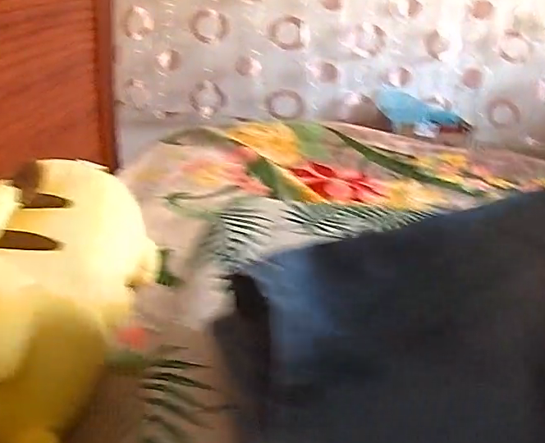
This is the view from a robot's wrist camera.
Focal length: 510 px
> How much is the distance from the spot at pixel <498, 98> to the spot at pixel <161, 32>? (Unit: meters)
Just about 1.435 meters.
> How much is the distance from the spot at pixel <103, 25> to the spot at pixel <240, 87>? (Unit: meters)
Just about 1.019 meters.
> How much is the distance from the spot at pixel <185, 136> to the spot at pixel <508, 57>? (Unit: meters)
Just about 1.397 meters.
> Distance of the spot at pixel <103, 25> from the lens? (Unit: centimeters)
Looks like 111.5 centimeters.
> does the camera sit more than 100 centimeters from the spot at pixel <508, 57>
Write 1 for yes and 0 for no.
1
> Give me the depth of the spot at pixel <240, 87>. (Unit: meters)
Its depth is about 2.095 meters.
